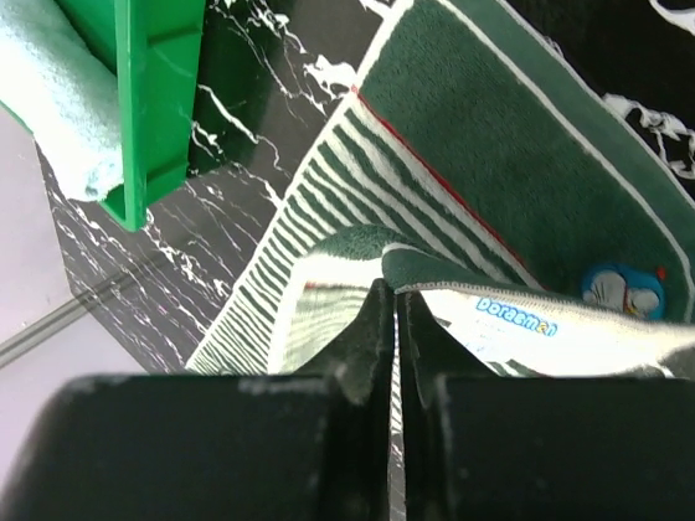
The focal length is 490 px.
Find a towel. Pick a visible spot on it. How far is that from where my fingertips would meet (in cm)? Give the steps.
Where the fingertips would meet: pixel (396, 292), depth ≈ 14.9 cm
Towel: pixel (58, 89), depth ≈ 34.0 cm
Ahead = object depth − fingertip depth = 34.0 − 14.9 = 19.1 cm
Right of the fingertips ≈ -24.1 cm
Down from the fingertips ≈ -11.8 cm
Total distance = √(ahead² + right² + down²) = √(19.1² + (-24.1)² + (-11.8)²) = 32.9 cm
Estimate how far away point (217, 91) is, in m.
0.333
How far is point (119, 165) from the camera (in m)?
0.352
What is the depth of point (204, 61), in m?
0.324
